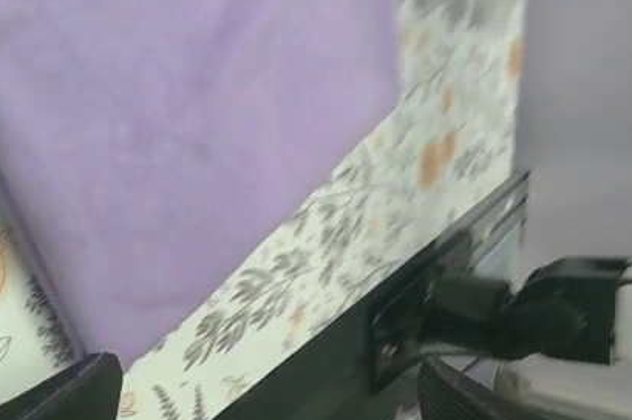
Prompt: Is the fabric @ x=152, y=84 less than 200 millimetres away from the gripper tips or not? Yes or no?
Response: yes

